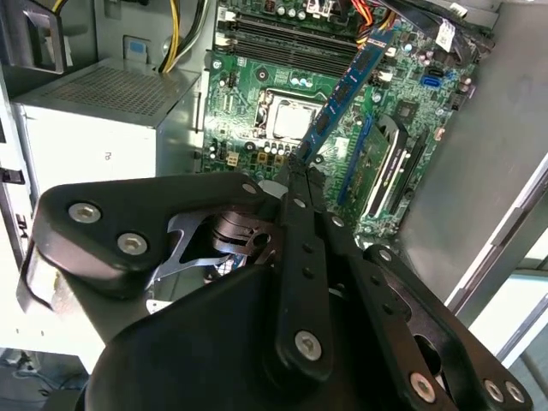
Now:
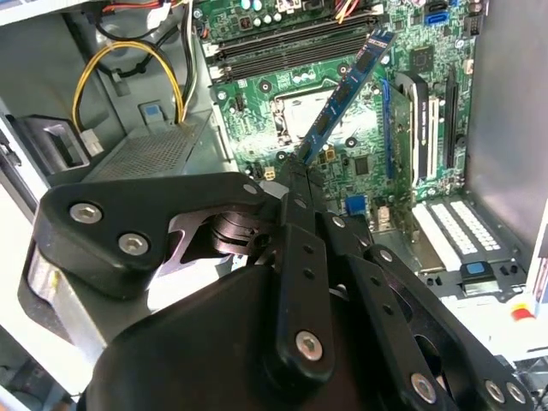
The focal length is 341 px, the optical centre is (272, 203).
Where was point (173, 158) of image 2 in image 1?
[152, 106]
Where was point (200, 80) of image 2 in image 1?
[201, 40]
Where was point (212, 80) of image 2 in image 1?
[214, 45]
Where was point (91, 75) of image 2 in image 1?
out of view
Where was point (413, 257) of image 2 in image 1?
hidden
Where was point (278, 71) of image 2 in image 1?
[280, 66]
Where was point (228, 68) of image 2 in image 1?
[235, 40]
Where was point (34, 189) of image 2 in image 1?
out of view
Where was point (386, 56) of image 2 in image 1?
[378, 96]
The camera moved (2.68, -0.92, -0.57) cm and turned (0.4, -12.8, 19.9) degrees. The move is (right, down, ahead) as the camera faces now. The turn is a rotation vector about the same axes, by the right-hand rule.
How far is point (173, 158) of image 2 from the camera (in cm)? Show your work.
Match in image 1: (152, 106)
Lens distortion: small
Without the rotation = (152, 106) rotated by (-0.4, 12.8, -19.9) degrees = (208, 145)
Disparity in x = 208 - 173 = 35 px
Pixels from centre = 208 - 272 = -64 px
Depth = (focal length · move right - pixels from centre · move ahead) / disparity = (341 · 2.68 - (-64) · (-0.57)) / 35 = (913.88 - 36.48) / 35 = 877.4 / 35 = 25.1 cm
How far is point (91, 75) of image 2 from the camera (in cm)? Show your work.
Match in image 1: out of view, so can't triangulate
Depth ≈ 31.4 cm
